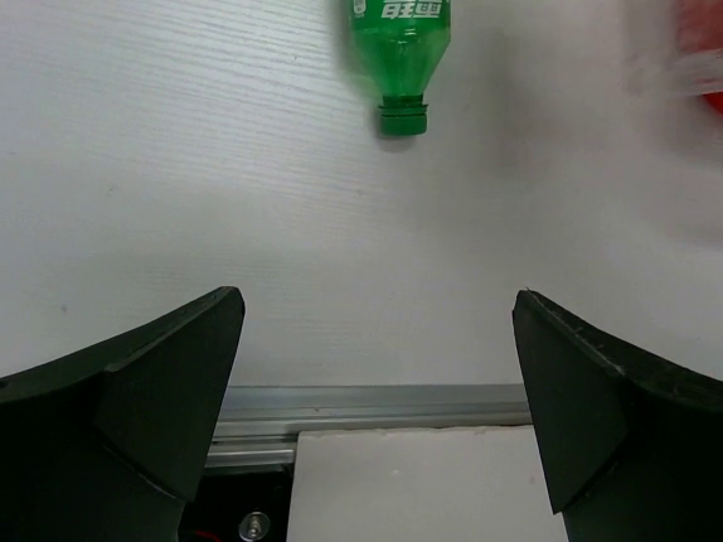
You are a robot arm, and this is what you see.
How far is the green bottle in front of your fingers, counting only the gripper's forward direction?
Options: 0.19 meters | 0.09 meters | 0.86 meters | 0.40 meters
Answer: 0.19 meters
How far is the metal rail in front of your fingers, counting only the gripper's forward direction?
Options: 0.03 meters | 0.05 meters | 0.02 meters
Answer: 0.05 meters
